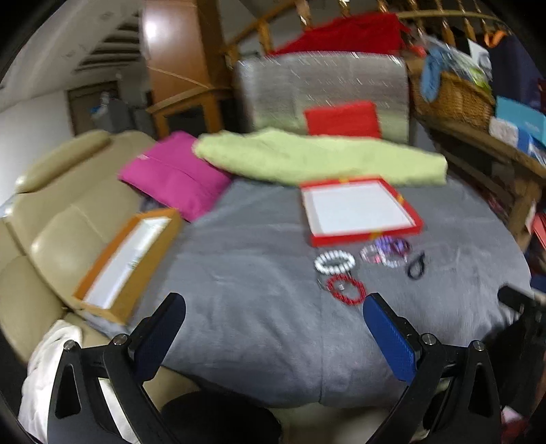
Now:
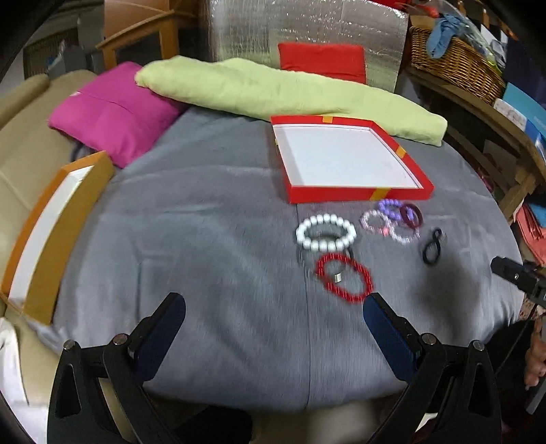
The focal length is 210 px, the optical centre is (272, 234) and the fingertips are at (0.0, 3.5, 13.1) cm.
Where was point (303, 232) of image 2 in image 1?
[320, 262]
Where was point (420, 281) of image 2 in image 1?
[405, 291]
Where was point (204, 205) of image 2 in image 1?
[257, 249]
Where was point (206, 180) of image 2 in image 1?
[257, 234]
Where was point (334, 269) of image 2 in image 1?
[340, 285]
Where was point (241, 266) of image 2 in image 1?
[280, 284]
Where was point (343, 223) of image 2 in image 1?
[346, 255]
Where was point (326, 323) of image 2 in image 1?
[333, 317]
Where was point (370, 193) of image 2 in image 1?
[369, 235]
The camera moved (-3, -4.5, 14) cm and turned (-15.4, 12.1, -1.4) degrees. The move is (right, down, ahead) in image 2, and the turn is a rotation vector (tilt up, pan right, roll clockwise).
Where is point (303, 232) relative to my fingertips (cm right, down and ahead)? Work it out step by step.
In image 1: (320, 262)
Lens distortion: small
Without the rotation = (320, 262) rotated by (15.4, -12.1, 1.4) degrees = (275, 206)
Parallax in x = 275 - 303 = -28 px
Pixels from centre = 275 - 272 = 3 px
Depth = (focal length × move right - pixels from centre × move ahead) / parallax = (210 × (-3) - 3 × 14) / (-28) = (-630 - 42) / (-28) = -672 / (-28) = 24.0 cm
Right of the camera = (x - centre x) × depth / focal length = (303 - 272) × 24.0 / 210 = 3.5 cm
Down from the camera = (y - centre y) × depth / focal length = (232 - 234) × 24.0 / 210 = -0.2 cm
From the fingertips = (right, down, depth) - fingertips = (3.5, -0.2, 24.0) - (0.0, 3.5, 13.1) = (3.5, -3.7, 10.9) cm
Would closing now pinch that exact spot? no
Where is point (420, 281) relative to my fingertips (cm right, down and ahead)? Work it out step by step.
In image 1: (405, 291)
Lens distortion: too large to triangulate
Depth by eye ≈ 20.6 cm
Right of the camera ≈ 18.2 cm
Down from the camera ≈ 5.8 cm
From the fingertips = (right, down, depth) - fingertips = (18.2, 5.8, 20.6) - (0.0, 3.5, 13.1) = (18.2, 2.3, 7.5) cm
Would closing now pinch that exact spot? no
